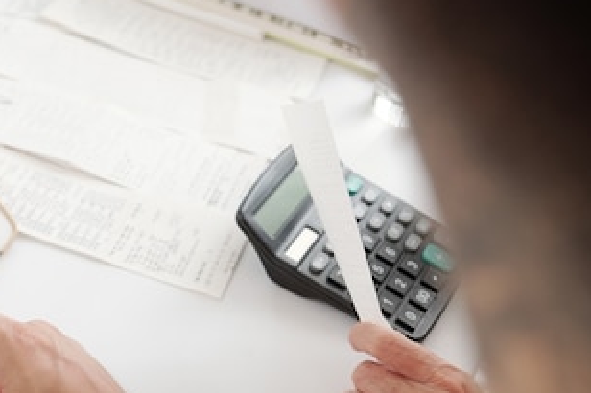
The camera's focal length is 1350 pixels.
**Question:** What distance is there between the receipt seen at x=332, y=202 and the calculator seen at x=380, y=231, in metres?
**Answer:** Around 0.041 m, point to point.

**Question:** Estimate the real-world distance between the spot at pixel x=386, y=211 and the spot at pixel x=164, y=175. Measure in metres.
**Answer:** My estimate is 0.145 m.

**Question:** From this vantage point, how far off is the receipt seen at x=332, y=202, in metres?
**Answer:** 0.759 m or so.

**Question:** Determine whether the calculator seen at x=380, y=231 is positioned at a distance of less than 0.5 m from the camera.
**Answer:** no

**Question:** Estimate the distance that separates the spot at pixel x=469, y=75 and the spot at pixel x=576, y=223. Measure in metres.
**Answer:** My estimate is 0.051 m.

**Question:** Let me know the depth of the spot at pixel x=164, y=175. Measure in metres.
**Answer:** 0.849 m or so.

